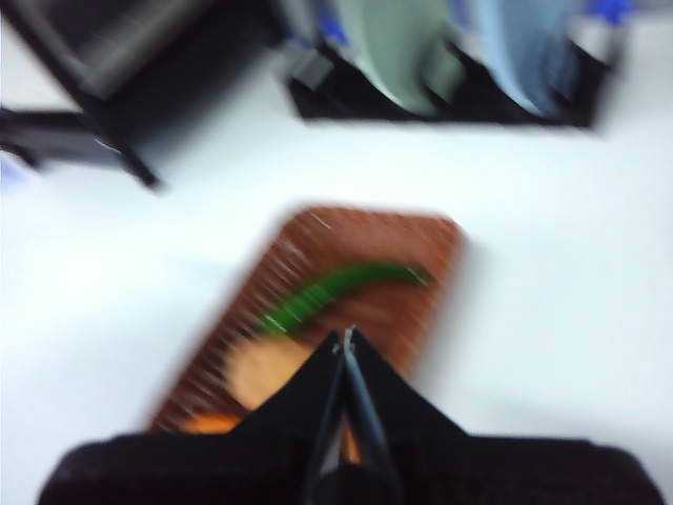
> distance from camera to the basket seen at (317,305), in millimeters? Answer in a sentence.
The distance from the camera to the basket seen at (317,305) is 430mm.
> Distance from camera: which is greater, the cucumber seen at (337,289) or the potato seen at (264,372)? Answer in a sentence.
Comparing the cucumber seen at (337,289) with the potato seen at (264,372), the object at greater depth is the cucumber.
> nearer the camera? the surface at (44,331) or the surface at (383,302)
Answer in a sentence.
Of the surface at (383,302) and the surface at (44,331), the one nearer the lens is the surface at (383,302).
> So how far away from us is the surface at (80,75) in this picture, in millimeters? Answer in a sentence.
The distance between the lens and the surface at (80,75) is 602mm.
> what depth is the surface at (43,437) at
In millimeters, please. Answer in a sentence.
The estimated depth of the surface at (43,437) from the camera is 485mm.
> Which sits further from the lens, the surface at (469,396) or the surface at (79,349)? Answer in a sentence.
Of the surface at (79,349) and the surface at (469,396), the camera is farther from the surface at (79,349).
